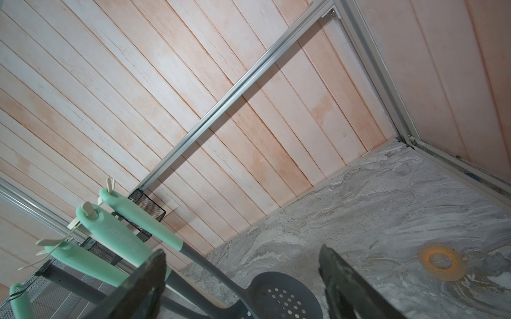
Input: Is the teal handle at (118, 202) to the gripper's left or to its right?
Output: left
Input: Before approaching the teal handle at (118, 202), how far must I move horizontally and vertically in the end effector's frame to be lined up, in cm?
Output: 14.1 left, 4.0 down
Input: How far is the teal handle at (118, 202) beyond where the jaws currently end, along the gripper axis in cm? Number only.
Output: 9.1
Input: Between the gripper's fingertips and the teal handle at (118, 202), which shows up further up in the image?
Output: the teal handle at (118, 202)
